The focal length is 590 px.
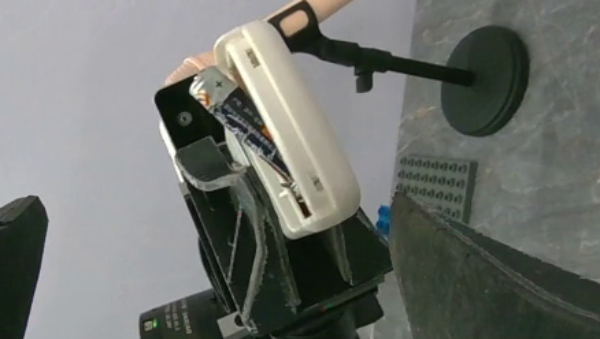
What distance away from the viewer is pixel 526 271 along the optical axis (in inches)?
3.99

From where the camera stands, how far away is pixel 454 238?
11.6 centimetres

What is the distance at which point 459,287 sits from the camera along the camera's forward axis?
0.113 m

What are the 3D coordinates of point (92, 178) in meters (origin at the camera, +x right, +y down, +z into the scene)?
(-0.249, 0.011, 0.684)

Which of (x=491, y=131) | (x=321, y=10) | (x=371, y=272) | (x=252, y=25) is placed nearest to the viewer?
(x=252, y=25)

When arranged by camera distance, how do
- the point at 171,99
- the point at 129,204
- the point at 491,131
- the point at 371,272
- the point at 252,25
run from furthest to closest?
1. the point at 129,204
2. the point at 491,131
3. the point at 171,99
4. the point at 371,272
5. the point at 252,25

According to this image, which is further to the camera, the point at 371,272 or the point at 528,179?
the point at 528,179

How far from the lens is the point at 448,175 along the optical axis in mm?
669

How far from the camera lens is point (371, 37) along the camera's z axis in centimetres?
81.2

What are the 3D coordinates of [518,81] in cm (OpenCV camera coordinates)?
(20.2, -8.4, 58.3)

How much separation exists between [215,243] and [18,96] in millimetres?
493

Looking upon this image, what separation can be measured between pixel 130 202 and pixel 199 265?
0.118 metres

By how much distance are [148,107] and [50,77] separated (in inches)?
4.77

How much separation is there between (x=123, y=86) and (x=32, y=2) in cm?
14.4

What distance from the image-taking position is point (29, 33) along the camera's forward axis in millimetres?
644

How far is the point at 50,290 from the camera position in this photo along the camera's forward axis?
2.208 ft

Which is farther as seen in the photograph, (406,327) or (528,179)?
(406,327)

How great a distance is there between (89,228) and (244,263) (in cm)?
50.0

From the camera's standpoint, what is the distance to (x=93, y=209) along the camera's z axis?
2.252 feet

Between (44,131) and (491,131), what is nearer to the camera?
(491,131)

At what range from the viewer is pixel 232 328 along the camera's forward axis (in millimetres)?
249

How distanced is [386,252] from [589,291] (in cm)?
13.8

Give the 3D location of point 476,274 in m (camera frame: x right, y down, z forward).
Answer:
(0.029, 0.018, 0.106)
